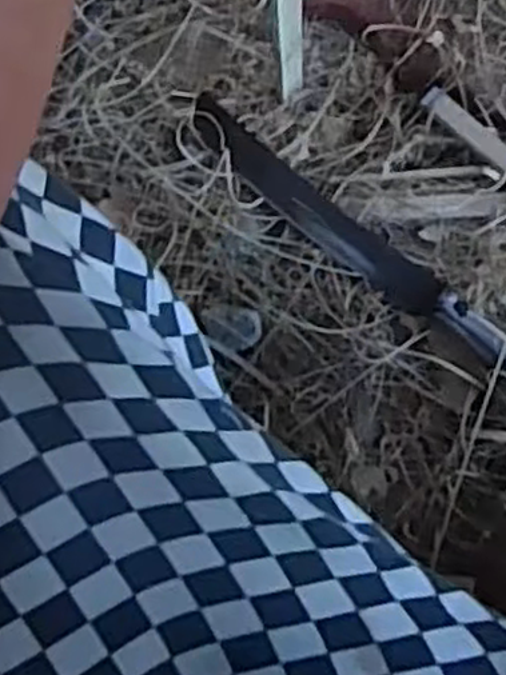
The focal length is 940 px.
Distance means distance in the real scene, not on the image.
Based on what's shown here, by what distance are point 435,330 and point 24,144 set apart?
0.527 m

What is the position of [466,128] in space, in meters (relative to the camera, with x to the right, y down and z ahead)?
(0.187, -0.182, 0.796)

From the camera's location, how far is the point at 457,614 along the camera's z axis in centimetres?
49.0

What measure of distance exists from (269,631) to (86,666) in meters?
0.083

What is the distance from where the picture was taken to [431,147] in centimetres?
81.5

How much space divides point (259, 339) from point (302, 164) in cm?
16.2

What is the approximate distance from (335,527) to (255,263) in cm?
37.0

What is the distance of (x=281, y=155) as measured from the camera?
2.718 ft

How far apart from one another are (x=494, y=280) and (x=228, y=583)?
16.76 inches

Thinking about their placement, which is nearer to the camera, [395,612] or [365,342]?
[395,612]

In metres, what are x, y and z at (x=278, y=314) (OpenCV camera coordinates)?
(0.021, -0.022, 0.792)

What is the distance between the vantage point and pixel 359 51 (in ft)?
2.710

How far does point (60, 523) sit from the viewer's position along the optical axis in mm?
420

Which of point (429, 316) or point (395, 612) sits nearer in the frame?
point (395, 612)

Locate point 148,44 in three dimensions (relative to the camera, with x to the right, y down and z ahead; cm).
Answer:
(-10.2, -28.3, 87.4)

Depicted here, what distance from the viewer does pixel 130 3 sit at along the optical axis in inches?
34.99

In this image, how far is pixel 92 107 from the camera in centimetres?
84.5

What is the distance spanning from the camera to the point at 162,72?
0.852 metres

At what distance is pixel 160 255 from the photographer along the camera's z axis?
80.5cm

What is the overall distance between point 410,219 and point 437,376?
0.437 feet
